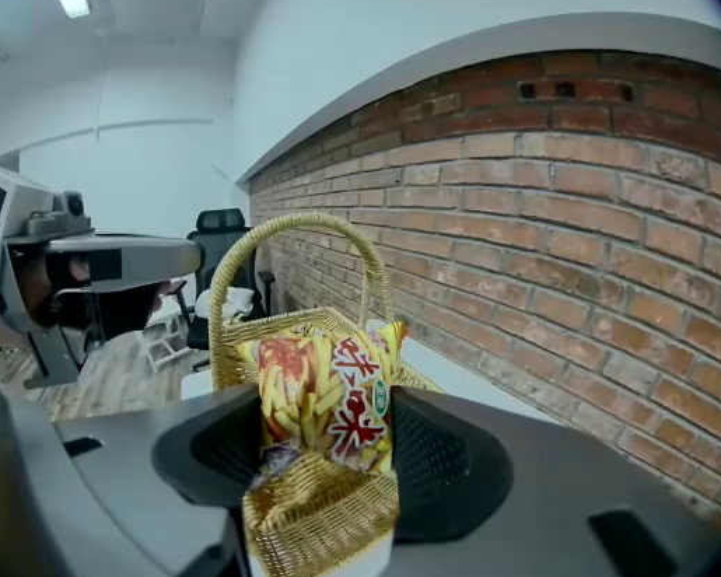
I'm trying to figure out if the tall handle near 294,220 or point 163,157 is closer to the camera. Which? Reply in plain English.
Of the tall handle near 294,220 and point 163,157, the one in front from the camera's view is the tall handle near 294,220.
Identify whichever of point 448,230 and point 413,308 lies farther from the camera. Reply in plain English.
Of point 448,230 and point 413,308, the more remote from the camera is point 413,308.
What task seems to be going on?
The gripper seems to be putting a snack packet into a basket or taking it out.
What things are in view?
Snack packet, wicker basket, gripper, office chair, brick wall
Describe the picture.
A dark gripper holds a colourful snack packet at a wicker basket on a white table, beside a brick wall.
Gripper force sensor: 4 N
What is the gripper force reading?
The gripper force sensor reads 4 N.
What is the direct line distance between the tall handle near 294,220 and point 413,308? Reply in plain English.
The real-world distance between the tall handle near 294,220 and point 413,308 is approximately 53.2cm.
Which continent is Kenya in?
Africa
